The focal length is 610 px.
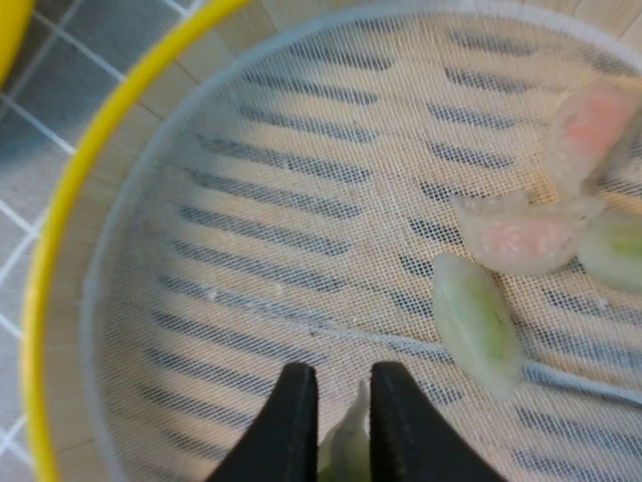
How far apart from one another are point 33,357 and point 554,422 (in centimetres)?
17.3

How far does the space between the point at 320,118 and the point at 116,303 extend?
0.10m

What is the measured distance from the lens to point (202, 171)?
0.23m

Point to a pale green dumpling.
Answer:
[347, 442]

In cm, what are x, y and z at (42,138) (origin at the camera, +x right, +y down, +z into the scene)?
(-12.9, -4.8, 28.4)

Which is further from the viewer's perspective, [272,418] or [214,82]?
[214,82]

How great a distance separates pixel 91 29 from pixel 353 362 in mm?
196

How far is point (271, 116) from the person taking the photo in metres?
0.23

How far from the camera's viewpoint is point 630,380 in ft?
0.65

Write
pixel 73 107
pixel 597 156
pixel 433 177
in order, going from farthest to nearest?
pixel 73 107, pixel 433 177, pixel 597 156

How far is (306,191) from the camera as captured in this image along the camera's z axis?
0.23m

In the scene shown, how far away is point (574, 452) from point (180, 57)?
187 mm

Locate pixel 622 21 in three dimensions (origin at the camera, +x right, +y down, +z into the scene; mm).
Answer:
(89, -65, 182)

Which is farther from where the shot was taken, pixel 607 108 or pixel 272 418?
pixel 607 108

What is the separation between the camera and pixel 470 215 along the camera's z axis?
210 mm

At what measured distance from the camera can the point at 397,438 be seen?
0.285ft

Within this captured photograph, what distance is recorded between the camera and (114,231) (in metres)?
0.22

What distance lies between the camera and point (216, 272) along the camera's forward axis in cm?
22.9
